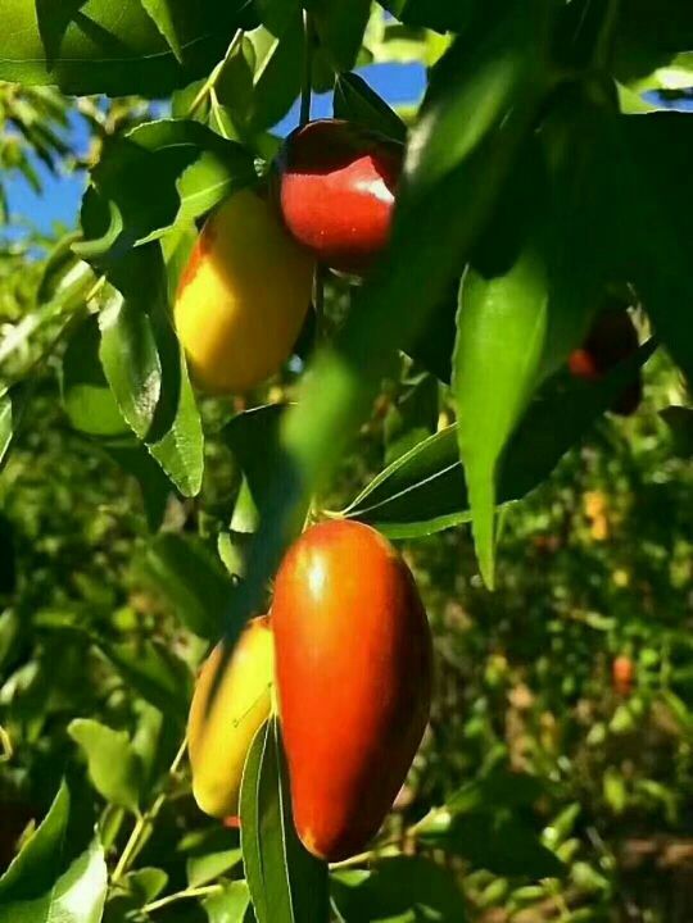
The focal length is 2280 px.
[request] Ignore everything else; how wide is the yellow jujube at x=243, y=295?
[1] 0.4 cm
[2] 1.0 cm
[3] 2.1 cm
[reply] [3]
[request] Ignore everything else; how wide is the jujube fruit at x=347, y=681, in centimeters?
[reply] 2.2 cm
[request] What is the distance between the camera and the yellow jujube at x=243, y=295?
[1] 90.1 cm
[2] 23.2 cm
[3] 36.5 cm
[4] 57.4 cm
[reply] [3]
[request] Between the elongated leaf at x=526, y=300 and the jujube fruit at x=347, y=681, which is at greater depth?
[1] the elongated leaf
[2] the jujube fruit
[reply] [2]
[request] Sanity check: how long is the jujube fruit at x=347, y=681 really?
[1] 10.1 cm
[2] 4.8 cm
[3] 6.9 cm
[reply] [2]
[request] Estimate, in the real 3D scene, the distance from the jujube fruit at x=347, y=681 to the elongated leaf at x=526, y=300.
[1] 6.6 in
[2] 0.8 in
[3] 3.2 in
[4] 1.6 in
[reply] [3]
